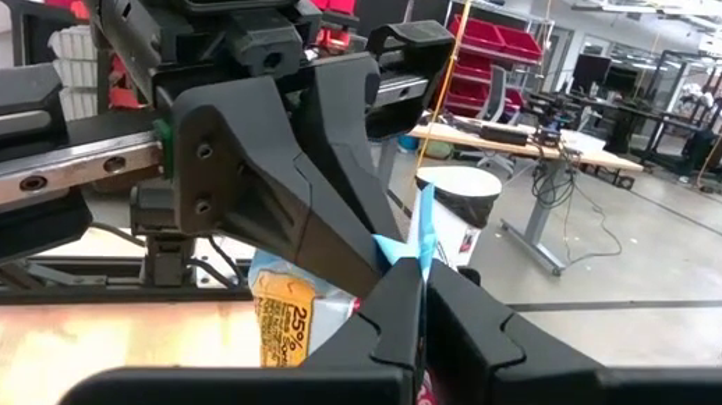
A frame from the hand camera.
> Depth-wise, pixel <718, 183> or pixel <208, 11>: which comes first?
pixel <208, 11>
> How far is pixel <627, 234> from where the picture was taken? (in meters)
3.76 metres
> Where along the depth axis is pixel <665, 54>, counting from the camera? (in meters)
5.13 metres
